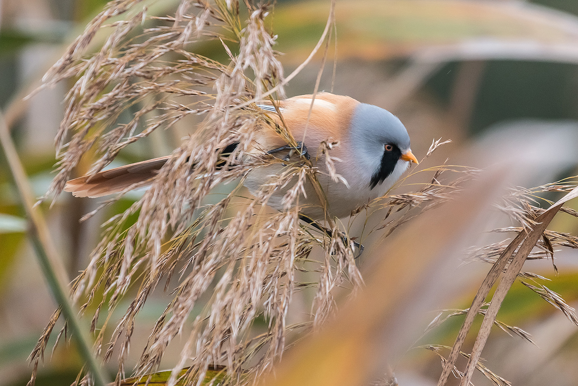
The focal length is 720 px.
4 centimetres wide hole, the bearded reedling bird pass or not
No.
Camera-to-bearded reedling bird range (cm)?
Approximately 31.0 centimetres.
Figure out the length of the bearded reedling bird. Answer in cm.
Approximately 14.5 centimetres.
